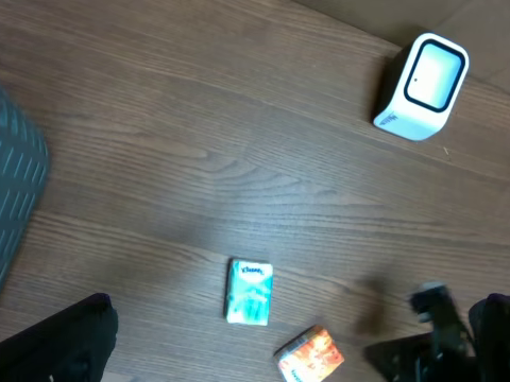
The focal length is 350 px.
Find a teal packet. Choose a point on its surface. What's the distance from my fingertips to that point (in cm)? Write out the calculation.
Where the fingertips would meet: pixel (280, 314), depth ≈ 9.5 cm
Teal packet: pixel (250, 287), depth ≈ 41.9 cm
Ahead = object depth - fingertip depth = 41.9 - 9.5 = 32.4 cm
Right of the fingertips ≈ -3.9 cm
Down from the fingertips ≈ 8.1 cm
Straight-line distance = sqrt(ahead^2 + right^2 + down^2) = sqrt(32.4^2 + (-3.9)^2 + 8.1^2) = 33.6 cm
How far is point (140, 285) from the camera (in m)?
0.413
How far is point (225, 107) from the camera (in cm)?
46.2
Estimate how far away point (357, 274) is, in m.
0.487
